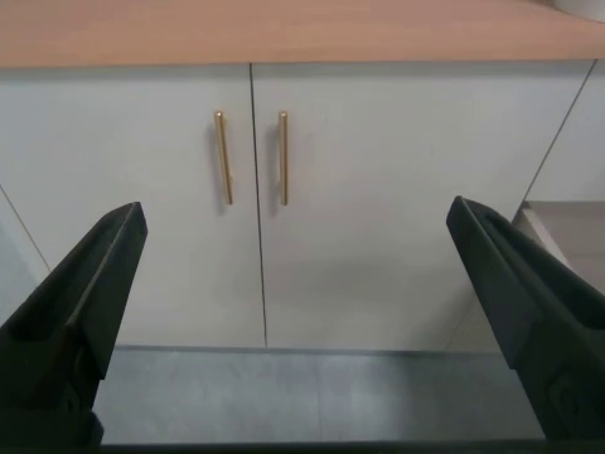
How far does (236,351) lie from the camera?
0.99 meters

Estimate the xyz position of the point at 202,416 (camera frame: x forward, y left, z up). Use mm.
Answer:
(886, 224, -427)

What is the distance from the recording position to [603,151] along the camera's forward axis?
1.920 ft

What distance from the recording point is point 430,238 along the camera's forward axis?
2.257 feet

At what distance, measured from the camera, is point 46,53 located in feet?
1.45

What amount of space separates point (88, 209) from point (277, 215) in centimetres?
29.7

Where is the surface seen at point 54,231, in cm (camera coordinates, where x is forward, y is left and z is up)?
(63.8, 41.0, -0.7)

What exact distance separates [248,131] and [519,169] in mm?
386

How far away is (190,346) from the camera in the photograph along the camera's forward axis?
0.97 meters

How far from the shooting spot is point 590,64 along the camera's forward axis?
49.5 cm

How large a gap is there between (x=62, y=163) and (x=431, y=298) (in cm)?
68.0

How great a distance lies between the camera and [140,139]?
0.53 metres

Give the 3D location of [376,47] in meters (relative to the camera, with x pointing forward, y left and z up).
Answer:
(0.461, -0.082, 0.200)

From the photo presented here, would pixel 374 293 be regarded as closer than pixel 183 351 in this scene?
Yes

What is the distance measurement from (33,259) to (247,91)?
1.657 ft

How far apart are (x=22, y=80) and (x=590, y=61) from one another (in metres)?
0.68

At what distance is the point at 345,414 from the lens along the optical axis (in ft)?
2.99

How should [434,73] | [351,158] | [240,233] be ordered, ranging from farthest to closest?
[240,233] → [351,158] → [434,73]

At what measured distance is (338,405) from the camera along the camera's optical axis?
0.92m

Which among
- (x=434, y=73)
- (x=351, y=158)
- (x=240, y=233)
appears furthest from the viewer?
(x=240, y=233)

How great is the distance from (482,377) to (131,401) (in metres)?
0.83

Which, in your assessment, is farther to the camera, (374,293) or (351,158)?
(374,293)

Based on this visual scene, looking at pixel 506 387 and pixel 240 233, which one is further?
pixel 506 387
